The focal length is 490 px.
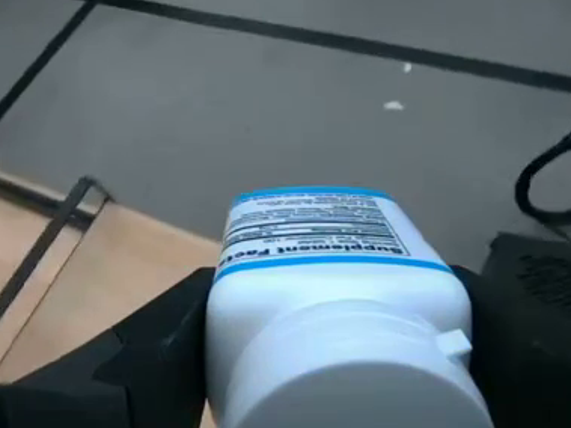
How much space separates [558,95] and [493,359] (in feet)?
5.44

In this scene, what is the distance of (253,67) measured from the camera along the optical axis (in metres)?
1.76

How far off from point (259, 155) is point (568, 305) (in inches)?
41.48

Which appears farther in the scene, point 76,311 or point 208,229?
point 208,229

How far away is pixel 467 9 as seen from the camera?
5.635 feet

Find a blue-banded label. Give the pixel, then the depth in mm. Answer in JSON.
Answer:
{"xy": [321, 253], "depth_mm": 91}

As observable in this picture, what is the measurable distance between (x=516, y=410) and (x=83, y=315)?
0.30 meters

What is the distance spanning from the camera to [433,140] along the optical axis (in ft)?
4.88

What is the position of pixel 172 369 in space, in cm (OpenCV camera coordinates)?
(-1.7, 2.3, 7.3)

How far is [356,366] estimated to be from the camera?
0.07 metres

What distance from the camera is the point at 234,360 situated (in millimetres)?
80

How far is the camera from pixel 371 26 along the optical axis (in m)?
1.76

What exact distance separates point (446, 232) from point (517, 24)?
0.83 m

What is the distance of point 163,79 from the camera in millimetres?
1812

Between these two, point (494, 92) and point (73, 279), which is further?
point (494, 92)

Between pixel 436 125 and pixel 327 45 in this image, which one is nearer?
pixel 436 125

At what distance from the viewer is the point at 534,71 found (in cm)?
154.2

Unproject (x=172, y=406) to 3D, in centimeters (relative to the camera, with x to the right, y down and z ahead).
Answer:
(-1.7, 2.9, 7.4)
